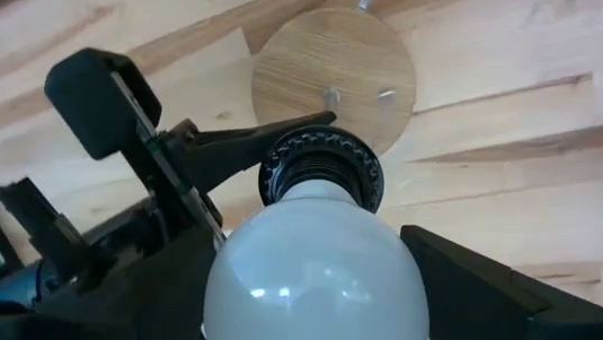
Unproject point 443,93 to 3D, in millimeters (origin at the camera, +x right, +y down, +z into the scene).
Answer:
(127, -68, 334)

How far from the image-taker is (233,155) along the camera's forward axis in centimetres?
16.7

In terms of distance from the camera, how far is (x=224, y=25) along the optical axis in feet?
1.20

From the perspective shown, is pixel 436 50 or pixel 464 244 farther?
pixel 464 244

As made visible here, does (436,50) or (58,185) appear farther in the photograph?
(58,185)

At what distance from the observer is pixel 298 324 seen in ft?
0.26

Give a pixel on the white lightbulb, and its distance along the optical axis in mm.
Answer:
(315, 295), 79 mm

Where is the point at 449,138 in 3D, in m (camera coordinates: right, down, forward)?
(0.137, -0.029, 0.347)

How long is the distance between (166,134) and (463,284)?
126 mm

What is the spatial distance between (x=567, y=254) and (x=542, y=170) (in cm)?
9.3

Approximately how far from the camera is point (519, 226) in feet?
1.18

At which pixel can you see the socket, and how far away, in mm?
(320, 172), 145 mm

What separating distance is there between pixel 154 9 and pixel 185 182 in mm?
297

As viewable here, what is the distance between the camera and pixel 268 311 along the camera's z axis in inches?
3.16

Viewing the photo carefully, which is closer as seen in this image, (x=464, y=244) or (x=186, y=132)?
(x=186, y=132)

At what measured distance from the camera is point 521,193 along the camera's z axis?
34.7 cm

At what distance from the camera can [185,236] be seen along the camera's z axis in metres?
0.10

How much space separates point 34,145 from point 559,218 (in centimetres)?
64.6

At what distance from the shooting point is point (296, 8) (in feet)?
1.12
